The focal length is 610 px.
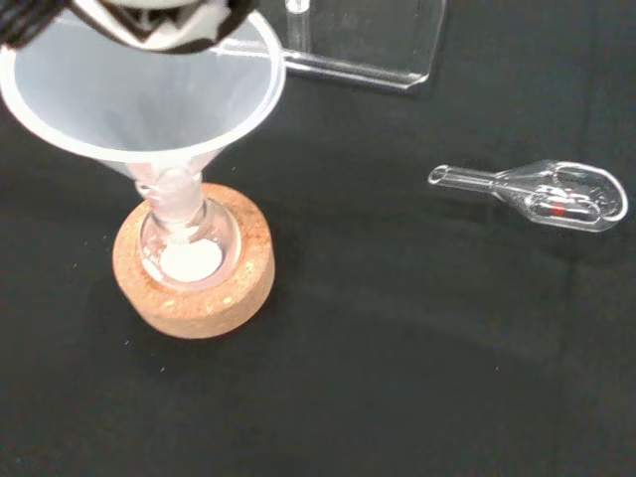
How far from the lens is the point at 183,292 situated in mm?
295

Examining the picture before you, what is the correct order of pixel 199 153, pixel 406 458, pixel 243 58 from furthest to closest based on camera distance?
pixel 406 458, pixel 243 58, pixel 199 153

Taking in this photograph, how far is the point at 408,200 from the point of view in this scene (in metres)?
0.356

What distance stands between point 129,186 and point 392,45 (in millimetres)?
200

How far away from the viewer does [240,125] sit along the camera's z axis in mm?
207

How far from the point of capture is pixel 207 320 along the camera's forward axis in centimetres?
29.5

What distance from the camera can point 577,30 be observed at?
42.7 cm

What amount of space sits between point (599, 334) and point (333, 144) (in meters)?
0.184

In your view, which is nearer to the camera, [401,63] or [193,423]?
[193,423]

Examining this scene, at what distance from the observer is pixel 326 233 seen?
0.344 meters

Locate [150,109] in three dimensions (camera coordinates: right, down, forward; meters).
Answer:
(-0.067, -0.051, 0.240)

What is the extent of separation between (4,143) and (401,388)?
27.7 cm

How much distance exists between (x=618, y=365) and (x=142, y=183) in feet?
0.805

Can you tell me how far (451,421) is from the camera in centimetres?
29.3

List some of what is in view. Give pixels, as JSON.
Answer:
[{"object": "cork ring", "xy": [199, 311]}]

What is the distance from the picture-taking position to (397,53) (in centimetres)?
41.4

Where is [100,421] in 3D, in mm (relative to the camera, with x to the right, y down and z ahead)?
(-105, 87, 292)

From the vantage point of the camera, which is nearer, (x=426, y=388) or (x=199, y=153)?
(x=199, y=153)
